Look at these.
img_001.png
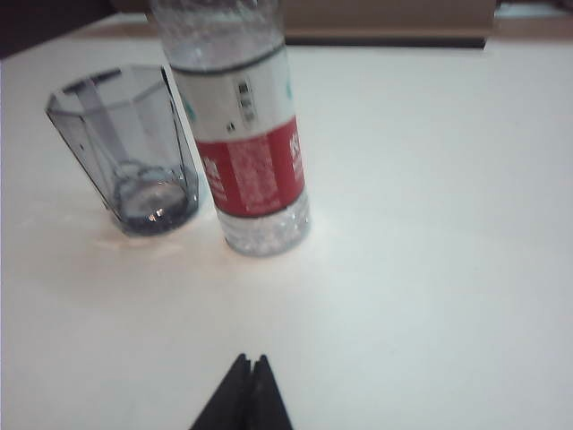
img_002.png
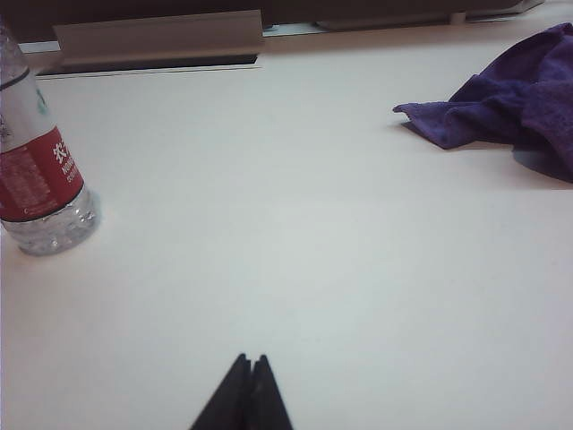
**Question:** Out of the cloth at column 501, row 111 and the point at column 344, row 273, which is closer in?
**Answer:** the point at column 344, row 273

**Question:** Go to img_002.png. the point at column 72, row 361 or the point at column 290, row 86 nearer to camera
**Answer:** the point at column 72, row 361

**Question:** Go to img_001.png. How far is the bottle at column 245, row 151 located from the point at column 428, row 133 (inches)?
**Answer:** approximately 8 in

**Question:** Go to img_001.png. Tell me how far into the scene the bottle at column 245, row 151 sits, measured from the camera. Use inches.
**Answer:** approximately 9 in

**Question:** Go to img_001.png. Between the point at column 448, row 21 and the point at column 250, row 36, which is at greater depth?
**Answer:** the point at column 448, row 21

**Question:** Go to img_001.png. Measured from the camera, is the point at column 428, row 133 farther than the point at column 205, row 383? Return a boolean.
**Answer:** true

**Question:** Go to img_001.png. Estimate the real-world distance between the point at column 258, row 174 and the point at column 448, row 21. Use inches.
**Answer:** approximately 19 in

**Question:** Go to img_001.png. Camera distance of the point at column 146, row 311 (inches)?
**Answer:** approximately 10 in

